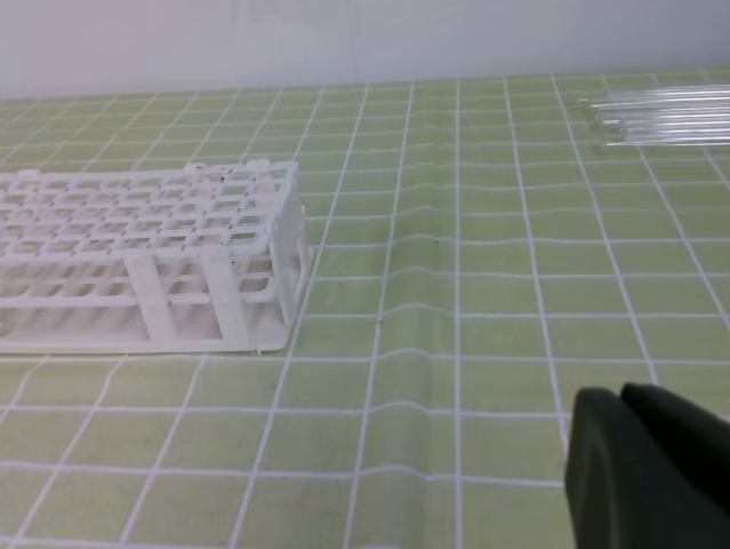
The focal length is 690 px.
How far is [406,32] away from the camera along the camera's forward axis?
741mm

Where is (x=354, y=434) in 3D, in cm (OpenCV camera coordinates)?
(-0.5, 7.5, 32.5)

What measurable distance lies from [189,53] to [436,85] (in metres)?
0.276

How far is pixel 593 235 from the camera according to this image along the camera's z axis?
1.509 ft

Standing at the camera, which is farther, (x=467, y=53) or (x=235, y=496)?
(x=467, y=53)

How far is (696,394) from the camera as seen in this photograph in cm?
33.2

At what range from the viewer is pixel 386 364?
365mm

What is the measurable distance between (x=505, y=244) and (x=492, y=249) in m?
0.011

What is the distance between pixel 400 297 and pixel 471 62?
0.420m

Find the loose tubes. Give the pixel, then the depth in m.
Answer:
[664, 113], 0.620 m

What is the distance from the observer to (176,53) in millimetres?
777

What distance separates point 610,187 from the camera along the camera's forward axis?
0.513m

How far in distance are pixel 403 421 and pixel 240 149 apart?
37.6 cm

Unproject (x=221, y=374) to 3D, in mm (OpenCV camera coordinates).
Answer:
(-77, 53, 369)

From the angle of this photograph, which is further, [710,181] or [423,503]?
[710,181]

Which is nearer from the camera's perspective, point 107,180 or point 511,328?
point 511,328

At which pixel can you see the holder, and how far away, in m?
[147,241], 0.367 m

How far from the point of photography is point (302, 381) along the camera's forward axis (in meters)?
0.358

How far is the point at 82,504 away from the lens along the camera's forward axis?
30.1 centimetres
